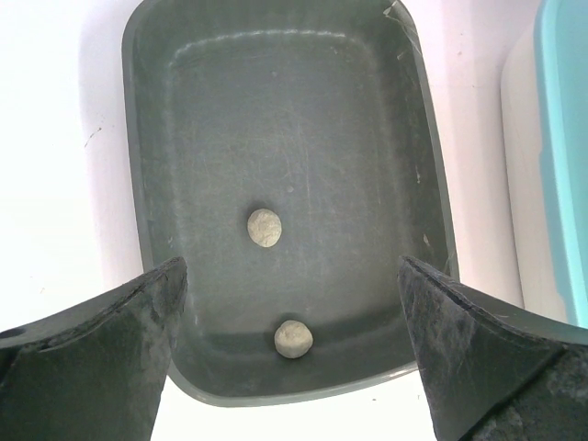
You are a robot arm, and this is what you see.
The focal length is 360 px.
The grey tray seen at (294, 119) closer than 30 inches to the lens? Yes
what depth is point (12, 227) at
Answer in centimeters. 32.1 centimeters from the camera.
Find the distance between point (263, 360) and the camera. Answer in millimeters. Roughly 330 millimeters.
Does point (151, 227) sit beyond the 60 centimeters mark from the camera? No
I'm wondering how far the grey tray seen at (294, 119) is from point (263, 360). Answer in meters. It comes to 0.234 meters.
